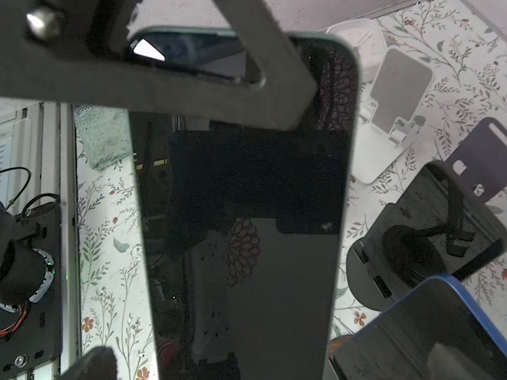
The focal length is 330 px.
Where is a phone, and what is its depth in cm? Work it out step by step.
Pixel: (244, 191)
Edge pixels: (142, 218), (341, 224)
Size in the image = √((341 - 142)² + (224 - 218)²) = 199 px
Real size ≈ 6.9 cm
Depth = focal length · real size / size in the image = 330 · 6.9 / 199 = 11.4 cm
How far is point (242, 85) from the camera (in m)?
0.088
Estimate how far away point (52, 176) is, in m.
0.502
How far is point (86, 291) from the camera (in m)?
0.409
